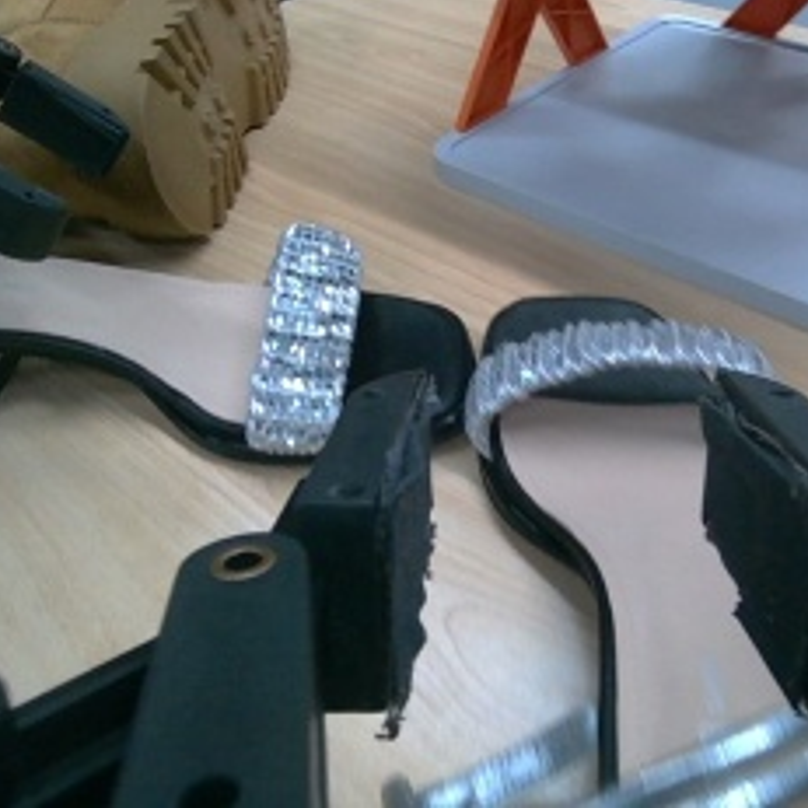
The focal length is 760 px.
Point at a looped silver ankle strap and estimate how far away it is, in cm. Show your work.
Pixel: (554, 358)
Opposite edges: (467, 408), (729, 332)
Apparent size = √((729 − 467)² + (408 − 332)²) = 273 px
Actual size ≈ 8.7 cm
Distance = focal length × actual size ÷ apparent size = 760 × 8.7 ÷ 273 = 24.2 cm
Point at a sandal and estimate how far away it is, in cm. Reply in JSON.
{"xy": [169, 330], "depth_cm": 28.8}
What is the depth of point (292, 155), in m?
0.429
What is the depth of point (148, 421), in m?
0.284
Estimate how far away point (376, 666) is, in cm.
7.6
